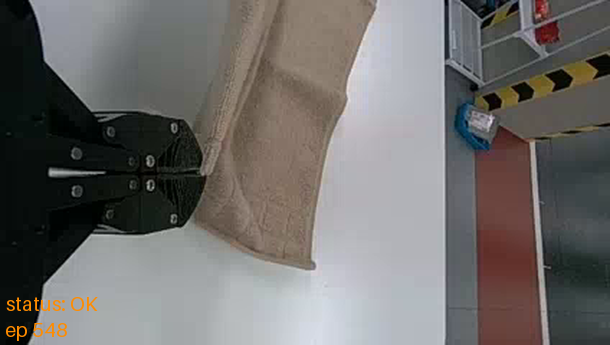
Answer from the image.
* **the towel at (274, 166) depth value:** 33.0 centimetres
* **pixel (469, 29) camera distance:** 218.3 centimetres
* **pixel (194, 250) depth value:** 27.9 centimetres
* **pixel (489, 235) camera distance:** 205.8 centimetres
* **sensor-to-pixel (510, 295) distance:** 208.4 centimetres
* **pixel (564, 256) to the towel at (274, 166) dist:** 333.6 centimetres
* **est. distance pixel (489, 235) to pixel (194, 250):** 223.0 centimetres
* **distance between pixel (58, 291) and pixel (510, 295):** 252.4 centimetres
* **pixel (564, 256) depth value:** 268.0 centimetres
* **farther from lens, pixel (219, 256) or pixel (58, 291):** Pixel (219, 256)
